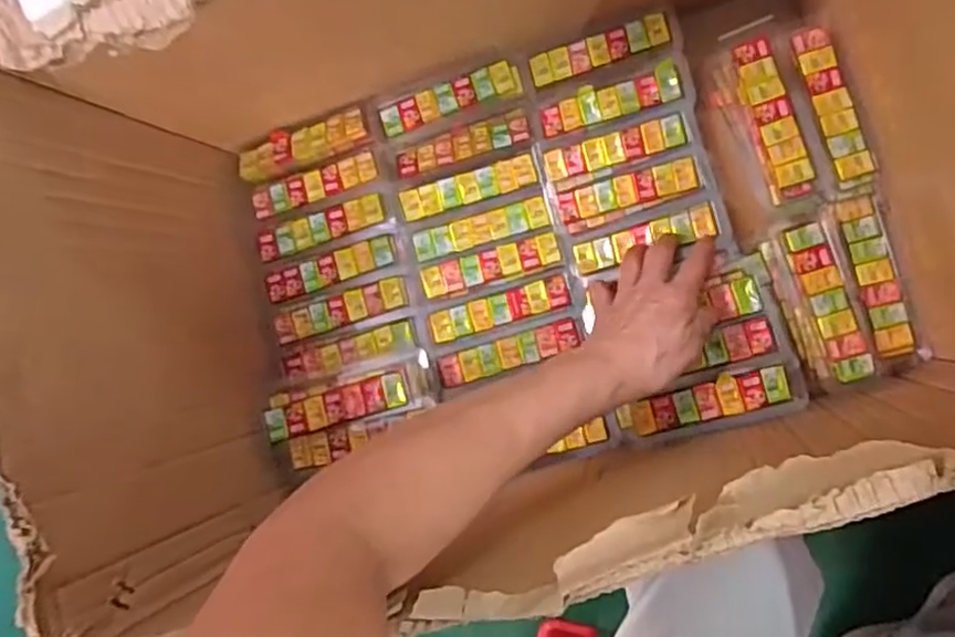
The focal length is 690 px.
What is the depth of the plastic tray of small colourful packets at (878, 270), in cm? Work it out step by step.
Endpoints: (849, 195), (901, 367)
Actual span ≈ 13.7 cm
Span in pixels = sqrt((901 - 849)^2 + (367 - 195)^2) = 180 px
Depth = focal length * actual span / span in pixels = 690 * 13.7 / 180 = 52.5 cm
